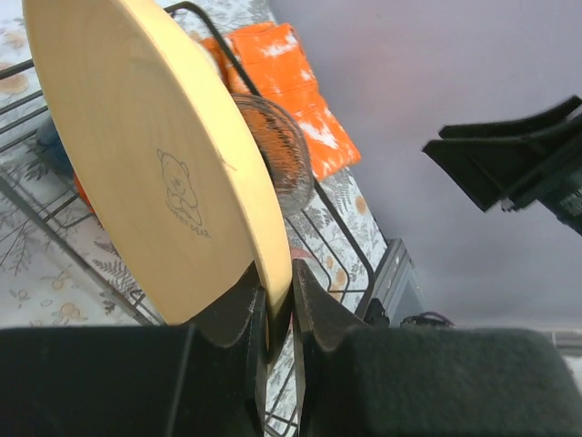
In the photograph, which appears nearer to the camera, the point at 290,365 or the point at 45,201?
the point at 45,201

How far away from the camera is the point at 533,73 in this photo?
21.39 inches

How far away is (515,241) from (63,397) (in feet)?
2.693

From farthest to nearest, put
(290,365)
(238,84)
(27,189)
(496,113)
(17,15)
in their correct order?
(496,113)
(290,365)
(238,84)
(17,15)
(27,189)

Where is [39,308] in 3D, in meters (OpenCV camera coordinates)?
(-0.209, 0.074, 0.302)

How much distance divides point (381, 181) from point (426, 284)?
0.961 ft

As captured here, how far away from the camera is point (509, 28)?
20.81 inches

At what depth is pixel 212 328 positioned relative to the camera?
0.076 m

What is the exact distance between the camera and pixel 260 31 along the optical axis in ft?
1.783

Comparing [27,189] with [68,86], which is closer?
[68,86]

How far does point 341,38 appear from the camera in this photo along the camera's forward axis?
0.650m

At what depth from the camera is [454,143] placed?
12.36 inches

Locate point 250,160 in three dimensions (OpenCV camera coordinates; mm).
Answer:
(-10, -18, 104)

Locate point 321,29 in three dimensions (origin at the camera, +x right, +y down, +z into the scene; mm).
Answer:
(70, -356, 657)

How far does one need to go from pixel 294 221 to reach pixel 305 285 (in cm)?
46.4

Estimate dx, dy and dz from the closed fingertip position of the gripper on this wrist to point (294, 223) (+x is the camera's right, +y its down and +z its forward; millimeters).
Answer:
(18, -15, 422)

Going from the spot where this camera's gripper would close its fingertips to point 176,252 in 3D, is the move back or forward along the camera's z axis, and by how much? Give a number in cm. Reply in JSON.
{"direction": "forward", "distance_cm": 4.0}

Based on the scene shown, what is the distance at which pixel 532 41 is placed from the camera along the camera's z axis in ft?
1.719

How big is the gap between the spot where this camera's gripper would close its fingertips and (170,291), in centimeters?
9.6

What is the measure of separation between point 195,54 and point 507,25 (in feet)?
2.000

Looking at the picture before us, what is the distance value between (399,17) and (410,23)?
2.0cm

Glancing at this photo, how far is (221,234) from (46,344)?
0.116 meters

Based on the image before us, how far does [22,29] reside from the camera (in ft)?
1.091

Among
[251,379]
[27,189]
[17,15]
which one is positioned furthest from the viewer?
[17,15]

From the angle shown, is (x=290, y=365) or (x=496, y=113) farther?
(x=496, y=113)

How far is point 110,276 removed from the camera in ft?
1.146

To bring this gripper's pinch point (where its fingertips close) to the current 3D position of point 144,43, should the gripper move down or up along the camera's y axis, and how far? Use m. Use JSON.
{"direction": "up", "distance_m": 0.066}
